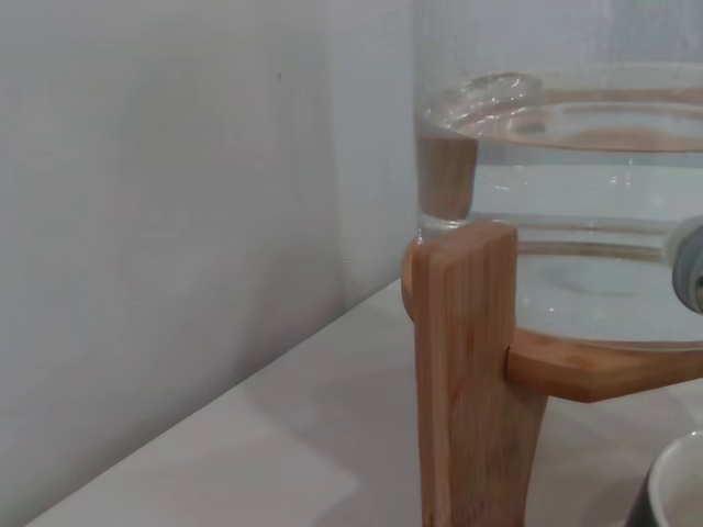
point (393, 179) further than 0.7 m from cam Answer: no
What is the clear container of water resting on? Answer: It is resting on a wooden stand.
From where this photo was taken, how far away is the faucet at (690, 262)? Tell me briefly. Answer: It's about 0.197 m away.
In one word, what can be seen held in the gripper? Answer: Nothing
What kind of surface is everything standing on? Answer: A plain white surface by a wall
